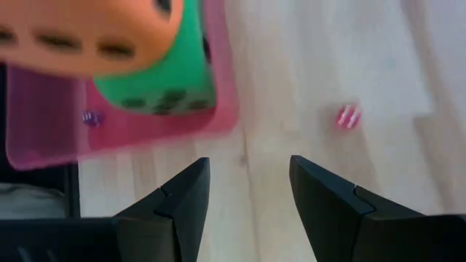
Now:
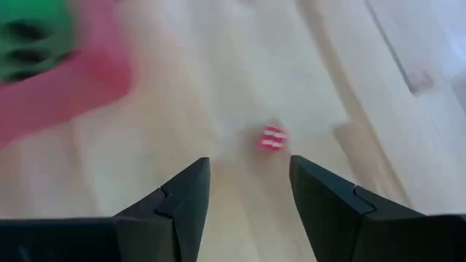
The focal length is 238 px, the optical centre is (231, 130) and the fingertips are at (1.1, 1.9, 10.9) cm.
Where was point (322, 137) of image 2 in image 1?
[399, 123]
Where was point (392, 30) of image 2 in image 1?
out of view
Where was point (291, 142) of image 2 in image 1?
[366, 123]
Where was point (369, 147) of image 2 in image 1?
[450, 140]
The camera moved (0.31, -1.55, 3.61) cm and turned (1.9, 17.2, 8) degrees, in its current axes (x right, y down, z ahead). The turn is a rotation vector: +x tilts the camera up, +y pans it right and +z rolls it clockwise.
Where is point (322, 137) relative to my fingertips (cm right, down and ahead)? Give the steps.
In image 1: (399, 123)
Lens distortion: small
Corrected for the turn = (399, 123) rotated by (-1.9, -17.2, -8) degrees = (307, 116)
Disparity in y = 116 - 137 = -21 px
Pixels from centre = 116 - 130 = -14 px
Depth = (focal length × move down - pixels from centre × move ahead) / disparity = (238 × (-1.55) - (-14) × 3.61) / (-21) = (-368.9 - (-50.54)) / (-21) = -318.36 / (-21) = 15.2 cm
Right of the camera = (x - centre x) × depth / focal length = (322 - 231) × 15.2 / 238 = 5.8 cm
Down from the camera = (y - centre y) × depth / focal length = (137 - 130) × 15.2 / 238 = 0.4 cm
From the fingertips = (right, down, depth) - fingertips = (5.8, 0.4, 15.2) - (1.1, 1.9, 10.9) = (4.7, -1.5, 4.3) cm
Is that point where the fingertips would close? no
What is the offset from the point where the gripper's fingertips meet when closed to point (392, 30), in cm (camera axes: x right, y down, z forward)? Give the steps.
In image 1: out of view, so can't triangulate
Estimated depth ≈ 16.0 cm
Right of the camera ≈ 11.0 cm
Down from the camera ≈ -6.8 cm
From the fingertips = (right, down, depth) - fingertips = (11.0, -6.8, 16.0) - (1.1, 1.9, 10.9) = (9.9, -8.7, 5.1) cm
Is that point where the fingertips would close? no
